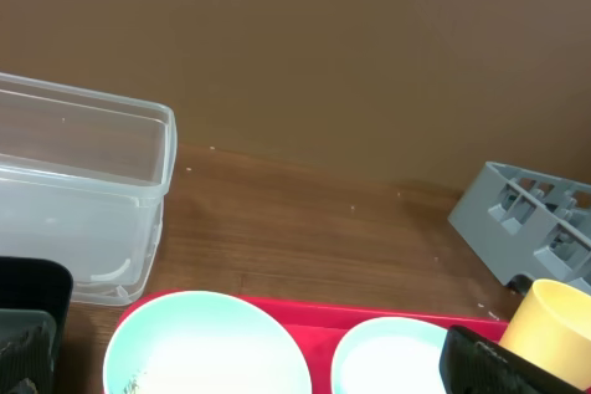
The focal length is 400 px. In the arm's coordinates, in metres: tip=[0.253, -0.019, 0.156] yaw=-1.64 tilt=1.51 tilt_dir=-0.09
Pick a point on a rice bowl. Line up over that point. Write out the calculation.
Rice bowl: at (205, 353)
Where the gripper would land: below the image
Offset right in the image ≈ 0.011 m
Offset up in the image ≈ 0.129 m
Image right, in the arm's axes = (cos(yaw), sin(yaw)) = (cos(-1.64), sin(-1.64)) = (-0.069, -0.998)
Image up, in the arm's axes = (-sin(yaw), cos(yaw)) = (0.998, -0.069)
Move = offset right × image right + offset up × image up = 0.011 × (-0.069, -0.998) + 0.129 × (0.998, -0.069) = (0.128, -0.020) m
Target = tip + move = (0.253, -0.019) + (0.128, -0.020) = (0.381, -0.039) m
Distance to move = √(0.128² + (-0.020)²) = 0.130 m
Lined up already (within 0.02 m)? 0.130 ≥ 0.02, so no
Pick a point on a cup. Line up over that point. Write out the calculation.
Cup: at (571, 333)
Where the gripper would land: below the image
Offset right in the image ≈ 0.265 m
Offset up in the image ≈ 0.138 m
Image right, in the arm's axes = (cos(yaw), sin(yaw)) = (cos(-1.64), sin(-1.64)) = (-0.069, -0.998)
Image up, in the arm's axes = (-sin(yaw), cos(yaw)) = (0.998, -0.069)
Move = offset right × image right + offset up × image up = 0.265 × (-0.069, -0.998) + 0.138 × (0.998, -0.069) = (0.119, -0.274) m
Target = tip + move = (0.253, -0.019) + (0.119, -0.274) = (0.372, -0.293) m
Distance to move = √(0.119² + (-0.274)²) = 0.299 m
Lined up already (within 0.02 m)? 0.299 ≥ 0.02, so no
